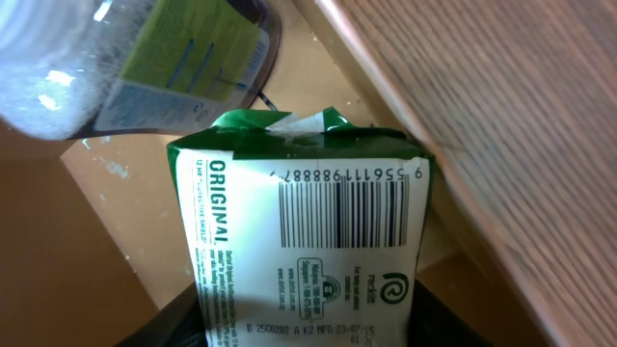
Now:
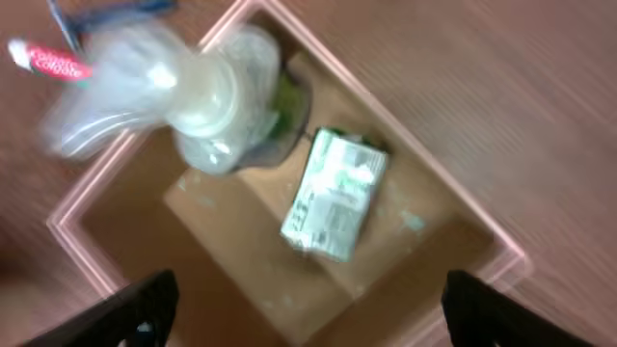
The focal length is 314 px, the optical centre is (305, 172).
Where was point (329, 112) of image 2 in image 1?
[304, 74]
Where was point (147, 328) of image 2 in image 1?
on the gripper
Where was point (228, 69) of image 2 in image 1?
out of view
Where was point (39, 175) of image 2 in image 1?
out of view
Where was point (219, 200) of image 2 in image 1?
[133, 169]
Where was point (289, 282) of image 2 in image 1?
hidden
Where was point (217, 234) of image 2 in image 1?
[126, 216]
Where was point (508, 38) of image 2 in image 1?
out of view
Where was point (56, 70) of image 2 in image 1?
out of view
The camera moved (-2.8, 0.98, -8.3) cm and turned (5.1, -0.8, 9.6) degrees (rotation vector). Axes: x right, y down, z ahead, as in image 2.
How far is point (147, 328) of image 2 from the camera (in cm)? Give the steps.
In image 1: it moves with the camera, so can't triangulate
Depth by eye ≈ 8.1 cm
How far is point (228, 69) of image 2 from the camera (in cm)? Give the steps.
In image 1: out of view, so can't triangulate
Depth by eye ≈ 14.4 cm
